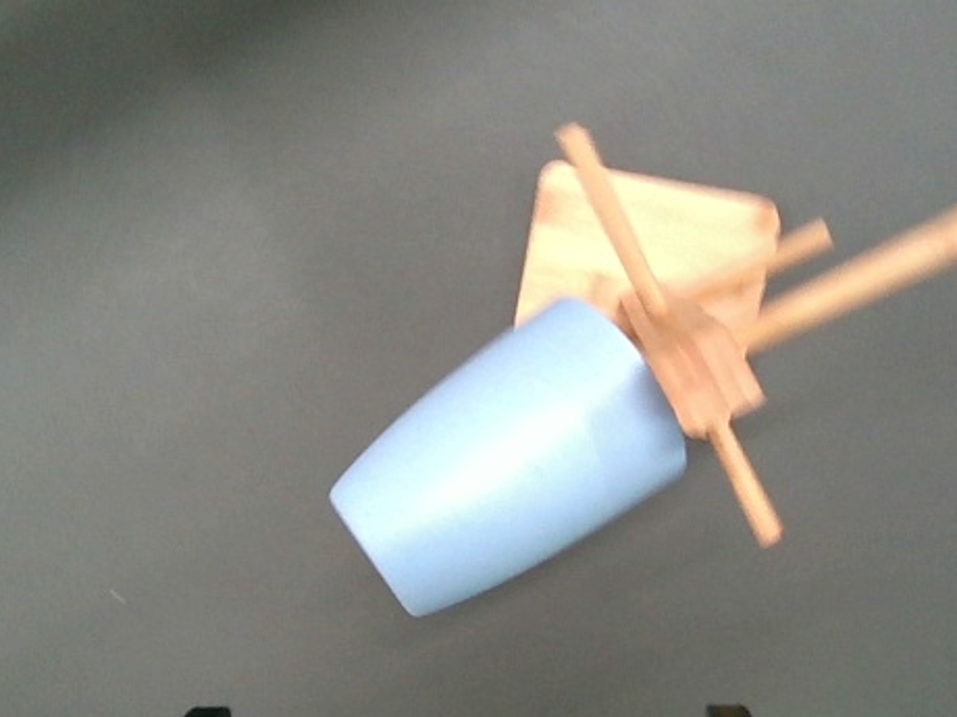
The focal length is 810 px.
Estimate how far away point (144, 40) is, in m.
0.55
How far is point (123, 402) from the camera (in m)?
0.61
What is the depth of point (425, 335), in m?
0.58
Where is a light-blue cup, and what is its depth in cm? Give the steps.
Location: (550, 433)
Edges: (451, 374), (560, 548)
Span in pixels = sqrt((560 - 451)**2 + (548 - 374)**2) = 205 px
True span ~ 7.1 cm
Depth = focal length * true span / span in pixels = 810 * 7.1 / 205 = 28.1 cm
